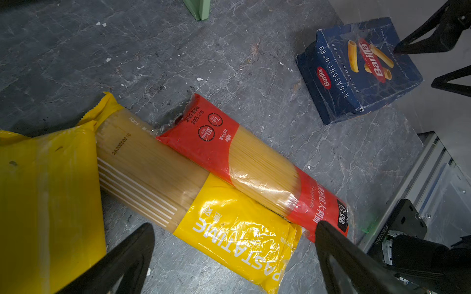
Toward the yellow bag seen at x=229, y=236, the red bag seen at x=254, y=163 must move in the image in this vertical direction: down.
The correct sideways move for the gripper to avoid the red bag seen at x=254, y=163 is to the left.
